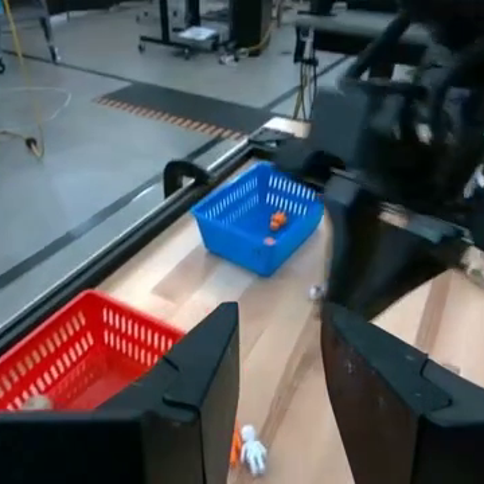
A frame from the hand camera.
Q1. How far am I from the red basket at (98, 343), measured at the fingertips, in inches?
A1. 12.9 inches

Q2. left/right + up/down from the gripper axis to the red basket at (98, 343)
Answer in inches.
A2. 5.6 inches to the left; 6.5 inches down

